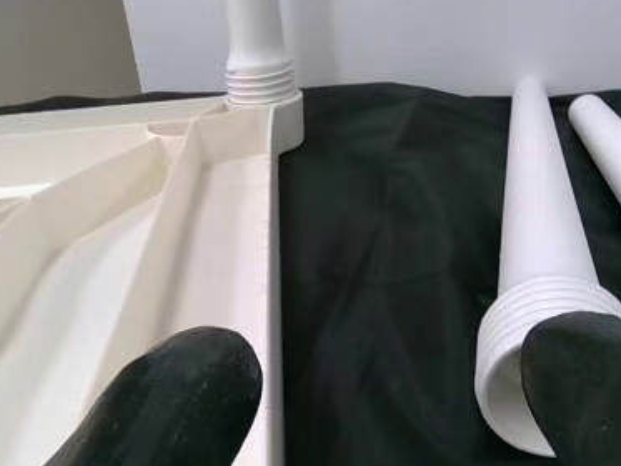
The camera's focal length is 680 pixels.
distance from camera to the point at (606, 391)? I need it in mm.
Looks like 75 millimetres.

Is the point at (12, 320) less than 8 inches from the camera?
Nope

